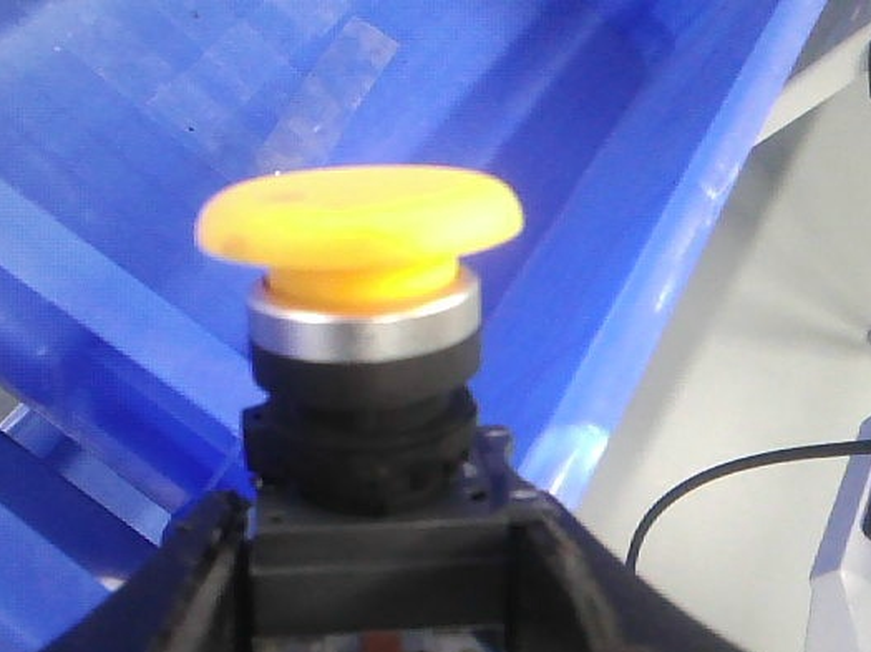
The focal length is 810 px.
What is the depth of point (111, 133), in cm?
38.7
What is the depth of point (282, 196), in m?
0.096
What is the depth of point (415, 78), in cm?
46.0
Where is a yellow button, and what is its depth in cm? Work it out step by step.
Position in the image: (354, 239)
Opposite edges: (198, 238), (508, 238)
Span in the image = 508 - 198 = 310 px
Physical span ≈ 3.7 cm
Depth = focal length × physical span / span in the image = 810 × 3.7 / 310 = 9.7 cm
